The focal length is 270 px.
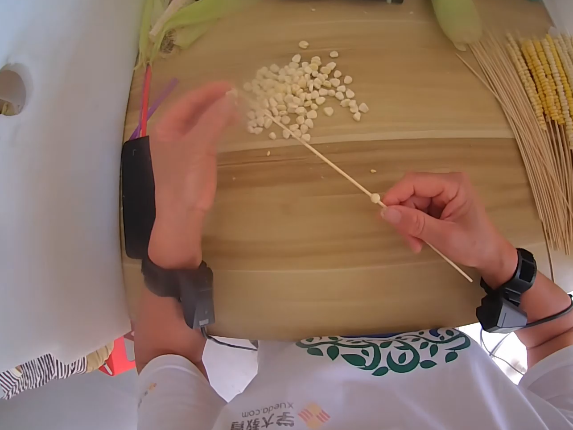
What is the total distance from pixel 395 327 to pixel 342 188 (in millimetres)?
175

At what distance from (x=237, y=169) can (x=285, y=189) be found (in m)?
0.063

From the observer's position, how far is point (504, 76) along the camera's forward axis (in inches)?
9.65

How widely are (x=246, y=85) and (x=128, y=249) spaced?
0.270 meters

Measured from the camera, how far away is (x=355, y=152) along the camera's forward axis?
28.9cm

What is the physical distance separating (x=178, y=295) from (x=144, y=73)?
324 mm

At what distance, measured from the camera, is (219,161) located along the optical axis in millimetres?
319

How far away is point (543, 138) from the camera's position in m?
0.233

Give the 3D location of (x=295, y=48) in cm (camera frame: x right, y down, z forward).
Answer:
(0.8, -20.7, 29.7)

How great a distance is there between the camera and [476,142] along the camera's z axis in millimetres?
263

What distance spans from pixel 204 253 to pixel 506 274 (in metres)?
0.337

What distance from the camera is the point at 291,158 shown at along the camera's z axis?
303 mm

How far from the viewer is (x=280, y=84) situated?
0.964 feet

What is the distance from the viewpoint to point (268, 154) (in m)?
0.307

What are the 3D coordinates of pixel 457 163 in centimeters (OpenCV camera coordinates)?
(19.9, -5.7, 27.0)

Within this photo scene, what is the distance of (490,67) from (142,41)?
518 mm

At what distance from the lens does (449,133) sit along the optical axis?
0.268 meters

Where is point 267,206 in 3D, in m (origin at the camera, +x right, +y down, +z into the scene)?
(-0.022, -0.009, 0.308)
